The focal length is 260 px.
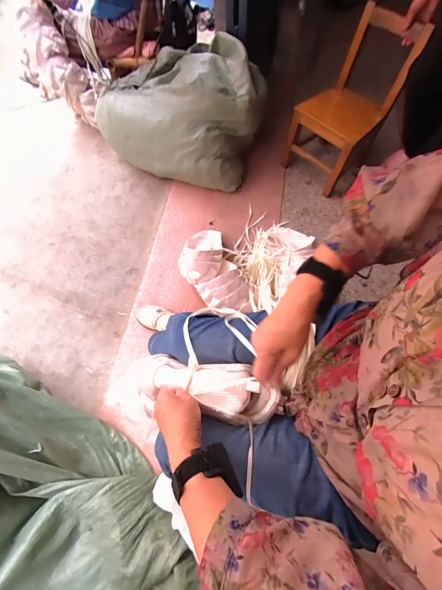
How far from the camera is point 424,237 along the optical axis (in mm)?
288

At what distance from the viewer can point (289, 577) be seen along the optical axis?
19.9 cm

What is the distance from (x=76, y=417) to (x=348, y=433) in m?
0.76

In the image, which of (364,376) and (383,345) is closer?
(383,345)

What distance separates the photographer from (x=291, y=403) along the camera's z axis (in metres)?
0.42

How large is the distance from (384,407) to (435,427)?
4.1 cm

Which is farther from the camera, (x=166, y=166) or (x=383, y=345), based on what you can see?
(x=166, y=166)

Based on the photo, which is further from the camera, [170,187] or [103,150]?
[103,150]

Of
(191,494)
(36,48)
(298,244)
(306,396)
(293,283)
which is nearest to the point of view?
(191,494)

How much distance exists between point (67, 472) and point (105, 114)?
4.228ft

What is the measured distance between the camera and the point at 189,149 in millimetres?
1056

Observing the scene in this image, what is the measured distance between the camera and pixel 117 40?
1170 millimetres

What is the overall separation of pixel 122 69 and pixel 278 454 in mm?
1752

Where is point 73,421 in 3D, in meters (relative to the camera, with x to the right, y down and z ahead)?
(-0.431, 0.370, 0.775)

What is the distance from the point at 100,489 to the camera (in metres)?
0.69

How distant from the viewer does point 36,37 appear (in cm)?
111.6

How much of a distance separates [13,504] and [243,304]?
0.79 metres

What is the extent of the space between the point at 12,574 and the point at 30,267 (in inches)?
39.29

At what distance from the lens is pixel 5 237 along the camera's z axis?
120.4 centimetres

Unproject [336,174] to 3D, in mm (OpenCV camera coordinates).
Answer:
(463, -481, 1059)

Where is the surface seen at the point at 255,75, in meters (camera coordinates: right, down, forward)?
(0.132, -0.841, 1.018)

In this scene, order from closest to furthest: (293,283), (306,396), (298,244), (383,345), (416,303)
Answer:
(416,303), (383,345), (293,283), (306,396), (298,244)

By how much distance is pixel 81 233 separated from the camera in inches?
46.91
